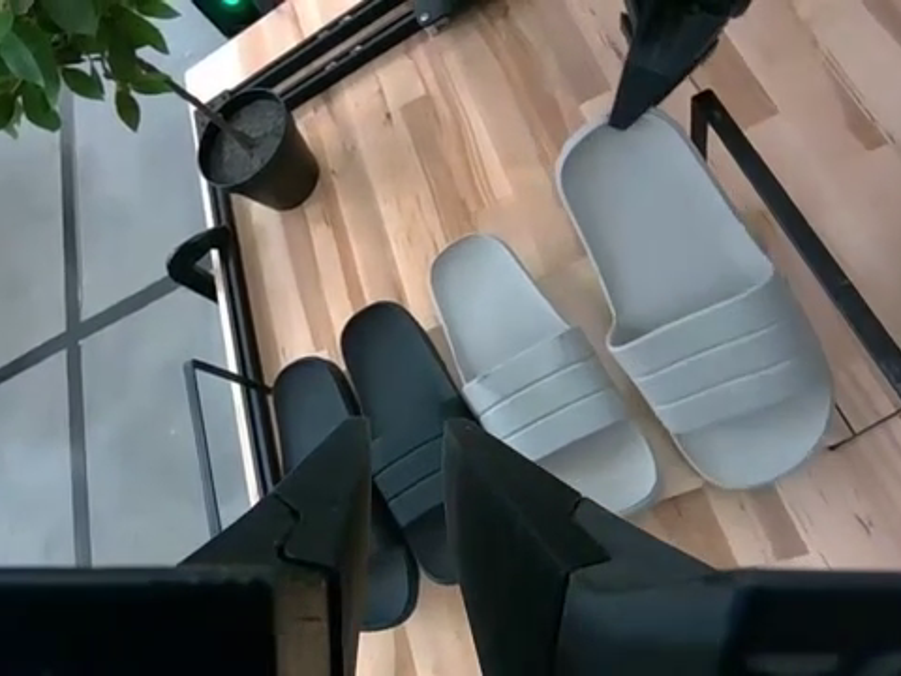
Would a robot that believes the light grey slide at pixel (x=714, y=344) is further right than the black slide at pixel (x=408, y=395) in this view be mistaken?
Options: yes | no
no
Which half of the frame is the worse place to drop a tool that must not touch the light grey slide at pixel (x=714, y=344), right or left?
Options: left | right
right
